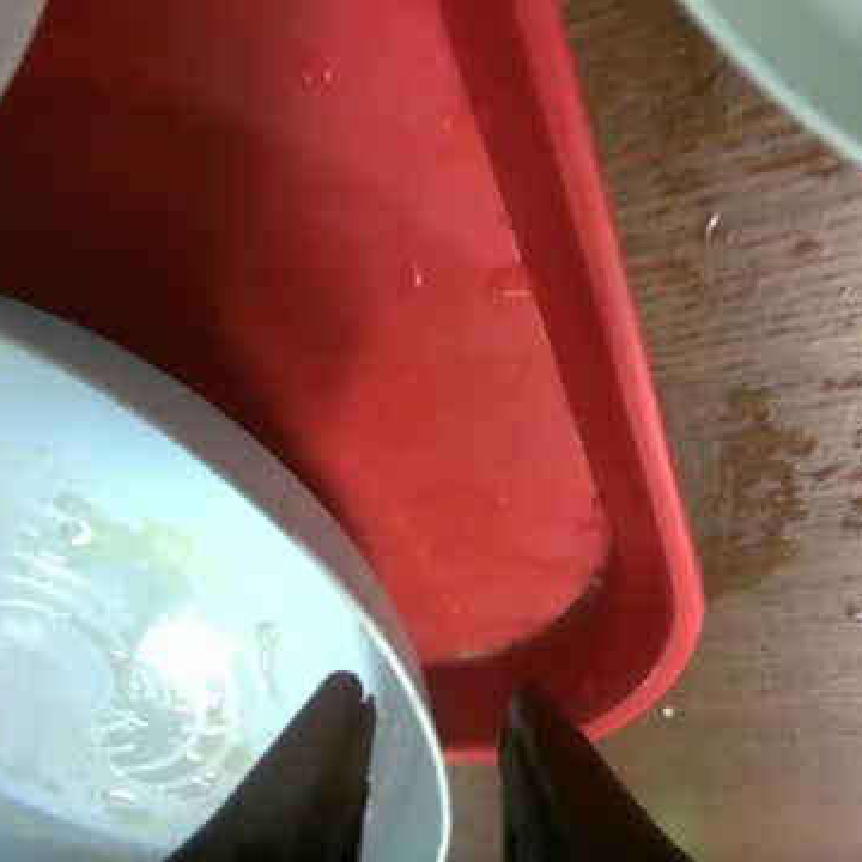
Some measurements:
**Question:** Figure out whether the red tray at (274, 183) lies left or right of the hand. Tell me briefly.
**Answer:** left

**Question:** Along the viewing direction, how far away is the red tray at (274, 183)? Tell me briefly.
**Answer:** 10.8 cm from the camera.

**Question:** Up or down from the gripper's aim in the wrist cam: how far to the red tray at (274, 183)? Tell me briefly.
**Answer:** Target offset 5.7 cm up.

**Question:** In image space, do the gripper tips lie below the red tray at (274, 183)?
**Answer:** Yes.

